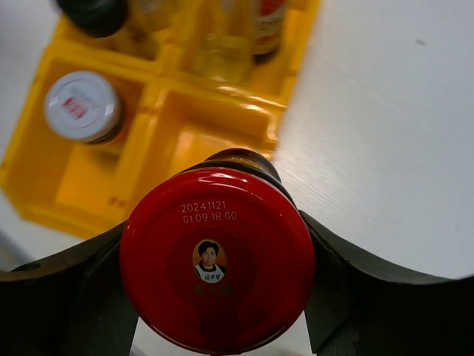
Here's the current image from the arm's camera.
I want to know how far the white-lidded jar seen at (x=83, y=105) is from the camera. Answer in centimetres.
25.0 centimetres
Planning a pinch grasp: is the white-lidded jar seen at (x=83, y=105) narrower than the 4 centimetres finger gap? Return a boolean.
false
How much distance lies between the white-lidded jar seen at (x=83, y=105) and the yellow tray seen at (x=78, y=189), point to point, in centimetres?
13.1 centimetres
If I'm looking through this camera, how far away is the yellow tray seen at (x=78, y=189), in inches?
13.5 inches
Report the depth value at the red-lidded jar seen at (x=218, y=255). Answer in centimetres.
9.3 centimetres
